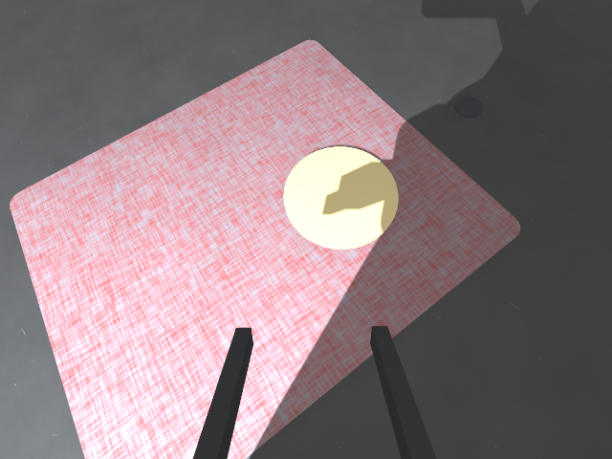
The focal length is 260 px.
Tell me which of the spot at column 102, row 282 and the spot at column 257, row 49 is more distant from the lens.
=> The spot at column 257, row 49.
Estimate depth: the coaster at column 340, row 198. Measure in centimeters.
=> Around 23 cm.
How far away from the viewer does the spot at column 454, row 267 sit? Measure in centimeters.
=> Around 20 cm.
